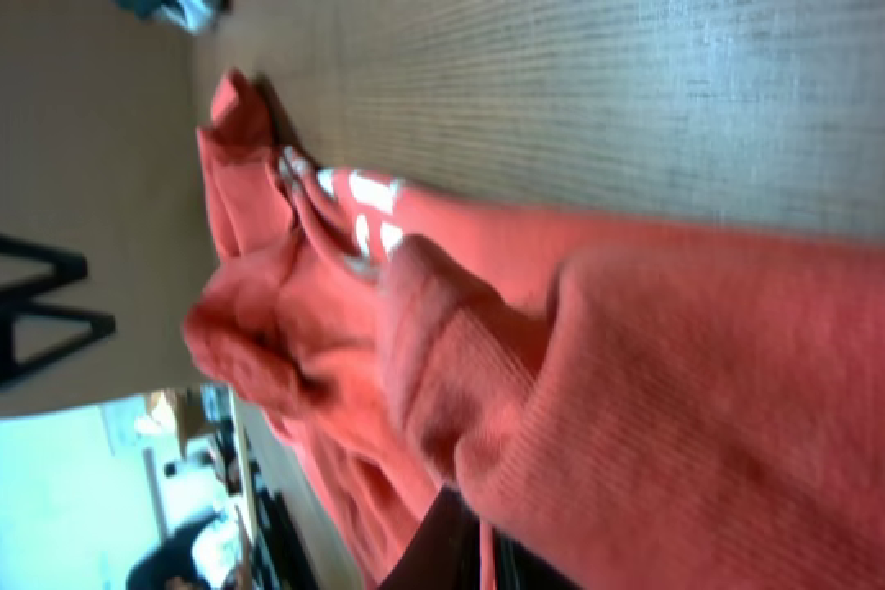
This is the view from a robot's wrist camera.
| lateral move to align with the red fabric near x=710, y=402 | right by 1.1in |
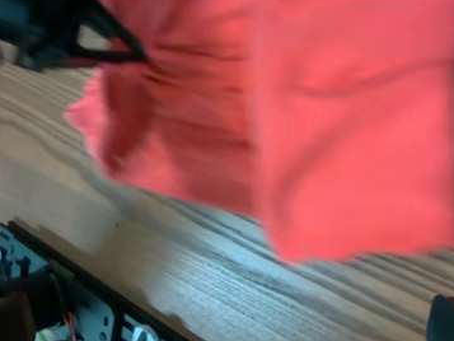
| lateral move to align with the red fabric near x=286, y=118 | right by 1.3in |
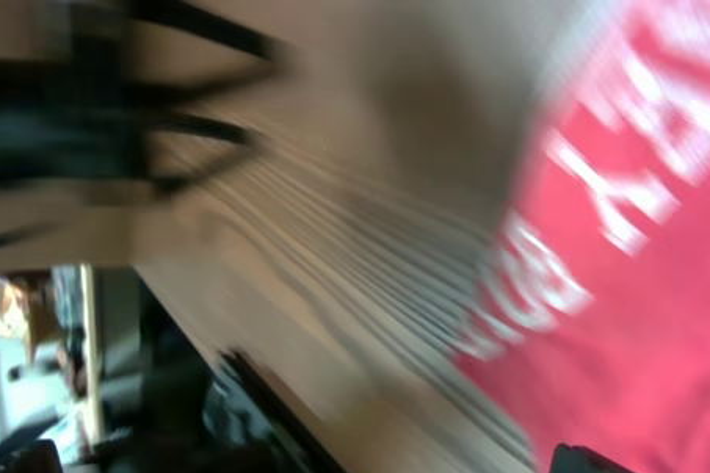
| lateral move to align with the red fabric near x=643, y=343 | right by 5.0in |
